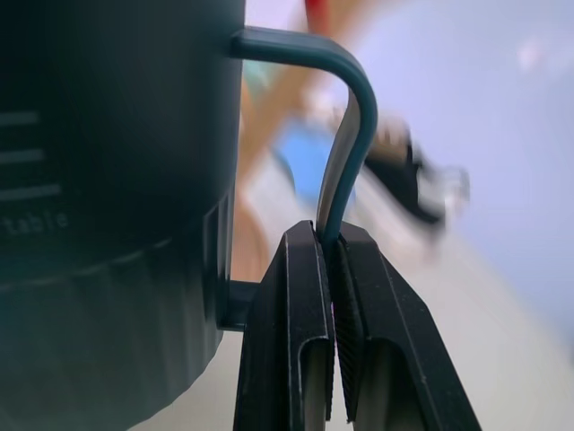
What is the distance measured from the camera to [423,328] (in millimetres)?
62

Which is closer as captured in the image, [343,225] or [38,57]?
[38,57]

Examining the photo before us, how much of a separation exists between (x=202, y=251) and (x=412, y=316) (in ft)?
0.145

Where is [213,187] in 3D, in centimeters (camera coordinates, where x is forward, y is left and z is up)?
(7.3, 1.4, 0.6)

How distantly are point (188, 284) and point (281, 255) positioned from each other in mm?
22

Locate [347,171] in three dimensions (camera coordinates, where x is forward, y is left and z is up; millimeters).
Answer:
(75, -14, 9)

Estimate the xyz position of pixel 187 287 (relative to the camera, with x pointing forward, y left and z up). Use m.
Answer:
(0.080, 0.021, -0.016)

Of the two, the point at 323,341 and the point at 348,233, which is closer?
the point at 323,341

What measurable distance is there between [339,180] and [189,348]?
57 mm

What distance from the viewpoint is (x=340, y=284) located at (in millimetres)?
71

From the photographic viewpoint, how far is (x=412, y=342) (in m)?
0.059

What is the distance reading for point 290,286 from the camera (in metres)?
0.066

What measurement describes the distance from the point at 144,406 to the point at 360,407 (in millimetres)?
62

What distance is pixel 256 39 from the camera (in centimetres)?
6.2

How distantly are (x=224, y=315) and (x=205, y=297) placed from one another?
16 millimetres

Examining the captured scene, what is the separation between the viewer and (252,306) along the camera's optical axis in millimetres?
66

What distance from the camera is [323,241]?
82mm

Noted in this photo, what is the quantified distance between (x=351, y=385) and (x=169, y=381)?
5.1 cm

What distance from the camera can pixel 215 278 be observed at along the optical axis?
0.286ft

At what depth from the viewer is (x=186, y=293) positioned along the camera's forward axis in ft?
0.263
